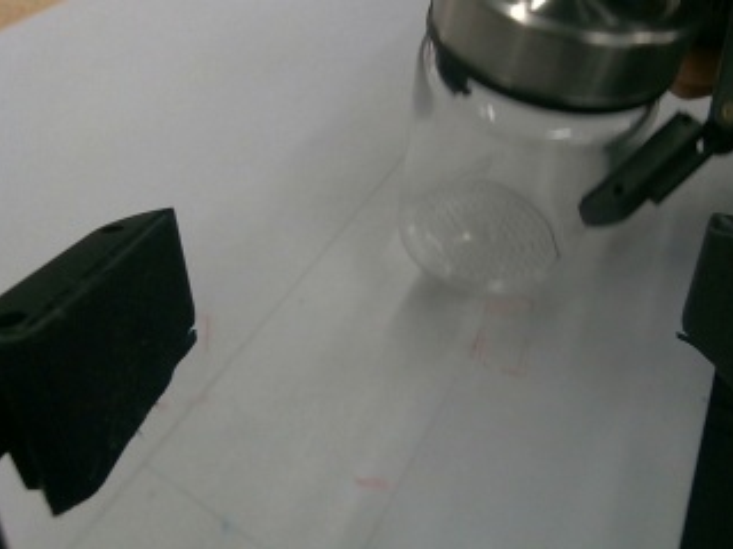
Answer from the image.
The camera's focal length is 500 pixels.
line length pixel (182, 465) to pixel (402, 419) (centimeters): 9.1
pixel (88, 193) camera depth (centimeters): 28.9
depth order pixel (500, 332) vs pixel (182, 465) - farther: pixel (500, 332)
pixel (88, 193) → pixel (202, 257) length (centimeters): 8.2
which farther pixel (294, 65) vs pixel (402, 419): pixel (294, 65)
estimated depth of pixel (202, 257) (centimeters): 26.5
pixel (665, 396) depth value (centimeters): 22.2
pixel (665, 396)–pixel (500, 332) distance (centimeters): 8.2
